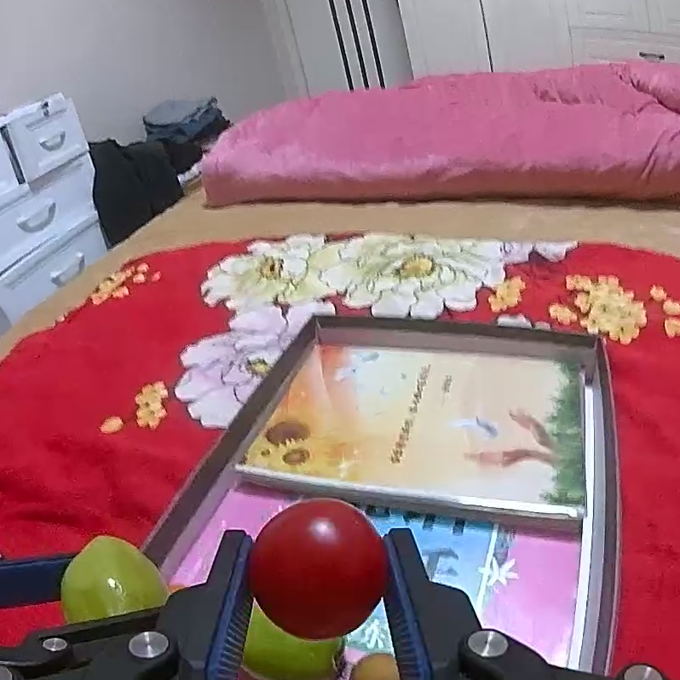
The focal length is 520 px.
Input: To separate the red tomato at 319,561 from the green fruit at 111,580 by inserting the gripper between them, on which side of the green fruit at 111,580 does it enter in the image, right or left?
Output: Right
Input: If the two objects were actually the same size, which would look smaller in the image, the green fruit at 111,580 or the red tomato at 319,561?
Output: The green fruit
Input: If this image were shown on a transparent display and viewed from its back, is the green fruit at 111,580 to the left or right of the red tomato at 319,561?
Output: Right
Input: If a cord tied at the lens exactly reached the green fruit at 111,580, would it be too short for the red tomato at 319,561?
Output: No
